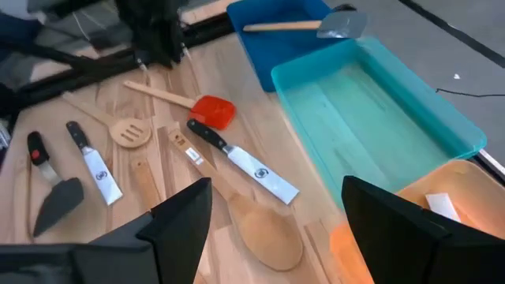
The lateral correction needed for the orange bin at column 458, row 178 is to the right.
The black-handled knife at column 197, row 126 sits 366 millimeters from the gripper's fingertips.
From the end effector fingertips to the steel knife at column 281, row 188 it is 267 millimeters.
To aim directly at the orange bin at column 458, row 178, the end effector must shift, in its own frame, down.
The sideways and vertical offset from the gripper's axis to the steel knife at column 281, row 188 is 23 millimeters right and 137 millimeters down.
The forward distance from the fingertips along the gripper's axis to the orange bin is 171 millimeters.
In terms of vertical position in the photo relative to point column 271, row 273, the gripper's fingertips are further up.
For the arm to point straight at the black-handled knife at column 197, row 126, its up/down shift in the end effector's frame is 76 millimeters down.
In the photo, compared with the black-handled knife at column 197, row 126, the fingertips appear lower.
